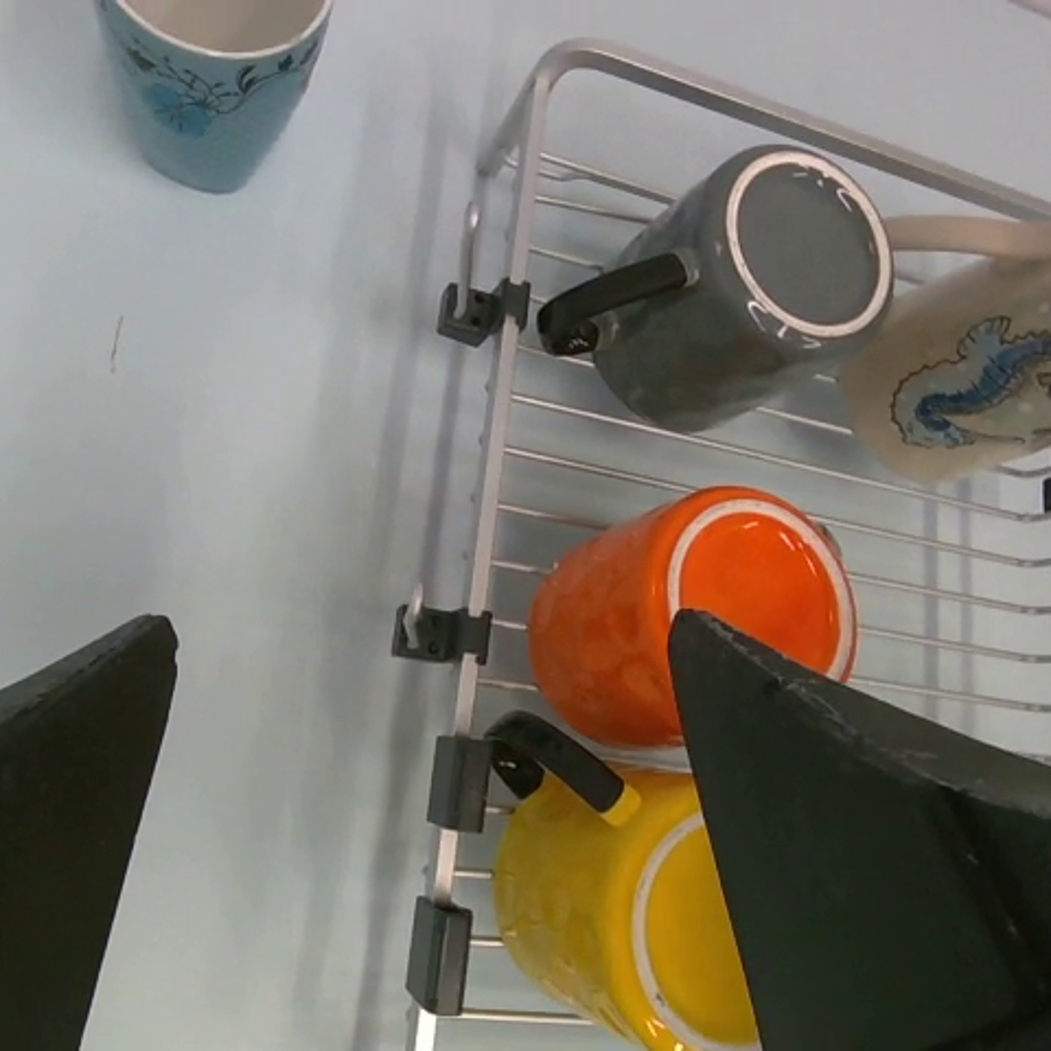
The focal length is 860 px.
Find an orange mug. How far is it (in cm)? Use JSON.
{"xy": [732, 552], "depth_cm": 27.4}
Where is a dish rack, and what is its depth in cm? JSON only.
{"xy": [975, 611], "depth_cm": 45.7}
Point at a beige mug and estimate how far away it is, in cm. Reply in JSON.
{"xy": [988, 366], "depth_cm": 33.7}
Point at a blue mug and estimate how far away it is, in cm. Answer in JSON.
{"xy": [211, 71], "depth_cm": 28.5}
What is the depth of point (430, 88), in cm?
42.3
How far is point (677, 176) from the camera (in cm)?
45.6
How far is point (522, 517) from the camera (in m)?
0.390
